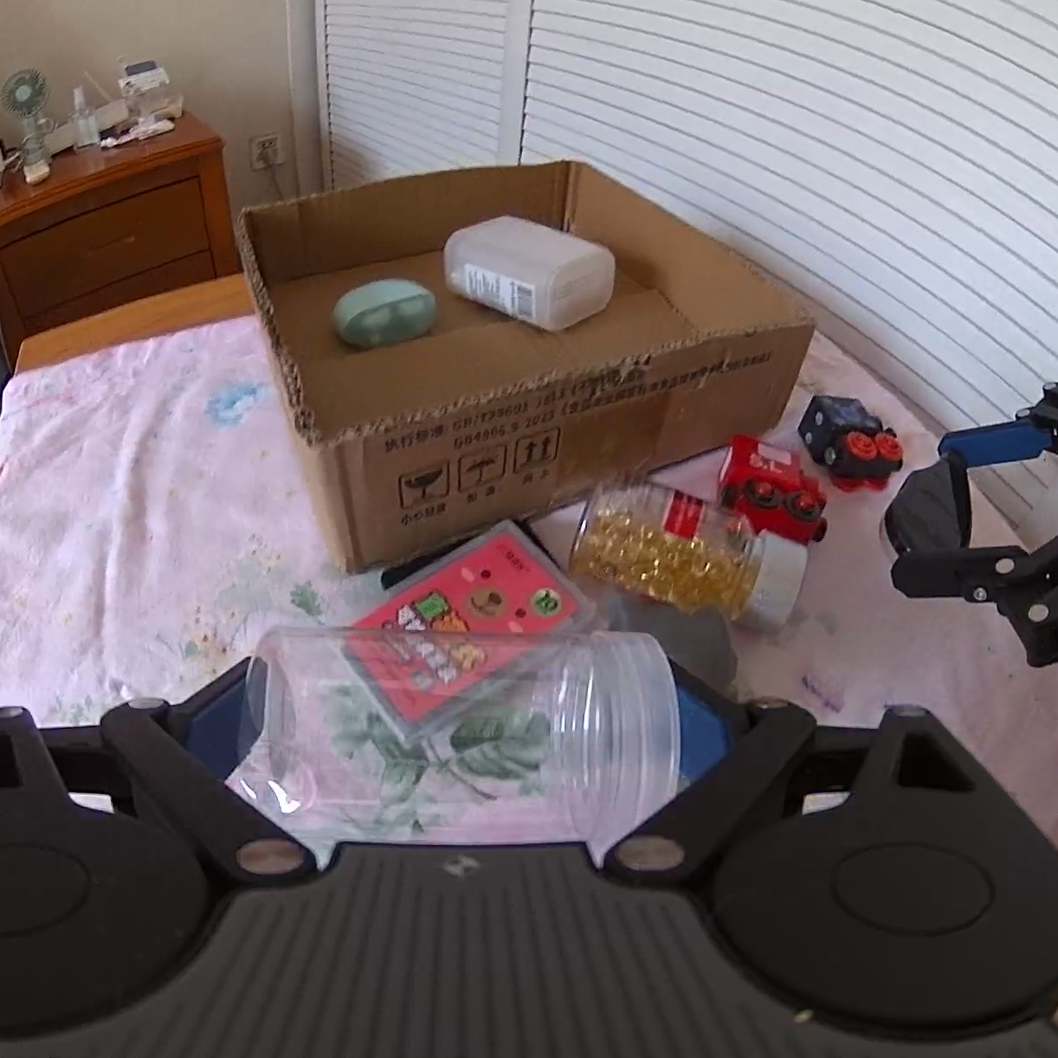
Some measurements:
the green oval case located at (382, 314) depth ... 34.0 centimetres
the green oval case located at (382, 314) measured width ... 6.0 centimetres
the capsule bottle located at (676, 557) or the wooden nightstand located at (105, 202) farther away ... the wooden nightstand
nearer of the red card box located at (477, 600) and the pink floral sheet located at (122, 496) ... the red card box
